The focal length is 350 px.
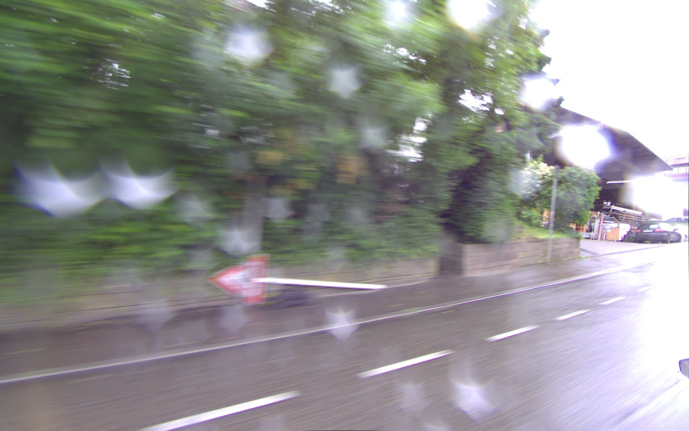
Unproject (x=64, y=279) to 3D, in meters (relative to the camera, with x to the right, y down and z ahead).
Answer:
(-3.81, 0.79, 4.75)

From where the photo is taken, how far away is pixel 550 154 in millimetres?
34721

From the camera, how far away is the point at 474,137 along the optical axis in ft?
28.7

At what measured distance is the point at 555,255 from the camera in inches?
492

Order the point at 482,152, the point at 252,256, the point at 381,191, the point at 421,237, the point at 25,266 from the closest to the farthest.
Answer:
the point at 25,266
the point at 252,256
the point at 381,191
the point at 421,237
the point at 482,152

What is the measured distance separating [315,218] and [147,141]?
2949 millimetres

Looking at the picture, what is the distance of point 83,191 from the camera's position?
4736mm

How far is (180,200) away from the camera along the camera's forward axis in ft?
17.3

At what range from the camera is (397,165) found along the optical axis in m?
8.25

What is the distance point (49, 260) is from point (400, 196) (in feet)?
19.2

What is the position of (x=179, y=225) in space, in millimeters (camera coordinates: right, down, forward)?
(-2471, 109, 5200)

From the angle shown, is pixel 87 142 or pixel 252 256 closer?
pixel 87 142

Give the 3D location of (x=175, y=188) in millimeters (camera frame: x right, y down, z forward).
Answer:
(-2527, -420, 5205)

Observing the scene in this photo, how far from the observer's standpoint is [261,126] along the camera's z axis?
5.41m

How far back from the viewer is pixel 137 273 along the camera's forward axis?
5.20m

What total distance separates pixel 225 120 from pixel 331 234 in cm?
289

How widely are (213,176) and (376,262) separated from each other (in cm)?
376

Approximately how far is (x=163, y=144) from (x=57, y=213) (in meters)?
1.58

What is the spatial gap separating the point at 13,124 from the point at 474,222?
899 cm

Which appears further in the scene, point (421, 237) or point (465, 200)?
point (465, 200)

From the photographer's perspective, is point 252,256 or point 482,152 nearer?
point 252,256

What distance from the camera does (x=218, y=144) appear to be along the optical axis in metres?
5.04

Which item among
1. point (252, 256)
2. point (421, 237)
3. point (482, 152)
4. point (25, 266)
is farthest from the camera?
point (482, 152)
